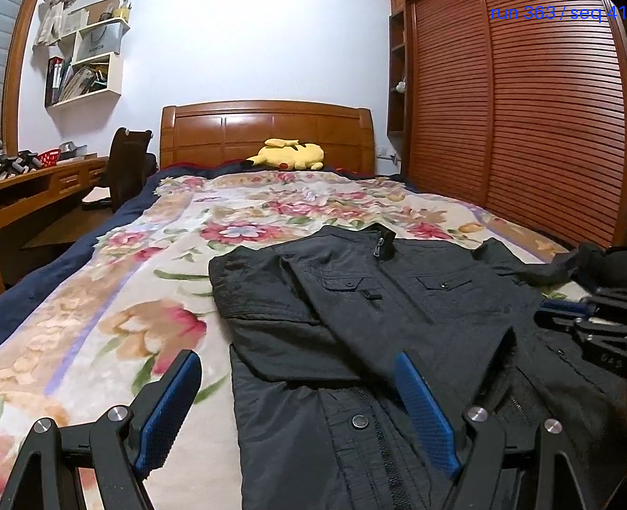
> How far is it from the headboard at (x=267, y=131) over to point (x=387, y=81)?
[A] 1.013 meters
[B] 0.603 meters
A
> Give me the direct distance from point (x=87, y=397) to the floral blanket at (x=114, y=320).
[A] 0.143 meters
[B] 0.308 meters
A
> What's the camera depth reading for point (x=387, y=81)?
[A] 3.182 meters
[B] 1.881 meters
B
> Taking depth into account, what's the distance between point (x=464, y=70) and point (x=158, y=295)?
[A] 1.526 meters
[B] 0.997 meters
A
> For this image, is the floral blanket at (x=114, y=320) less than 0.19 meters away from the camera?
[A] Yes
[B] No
B
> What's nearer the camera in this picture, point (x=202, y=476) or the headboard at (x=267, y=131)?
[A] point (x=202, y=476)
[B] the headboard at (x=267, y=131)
A
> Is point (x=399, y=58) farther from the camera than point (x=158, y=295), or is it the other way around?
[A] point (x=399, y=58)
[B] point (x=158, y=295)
A
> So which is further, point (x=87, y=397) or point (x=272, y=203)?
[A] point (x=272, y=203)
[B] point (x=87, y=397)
A
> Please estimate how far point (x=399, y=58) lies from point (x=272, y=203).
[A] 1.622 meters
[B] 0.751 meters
A
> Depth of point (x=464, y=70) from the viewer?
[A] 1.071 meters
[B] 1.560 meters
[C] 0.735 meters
A
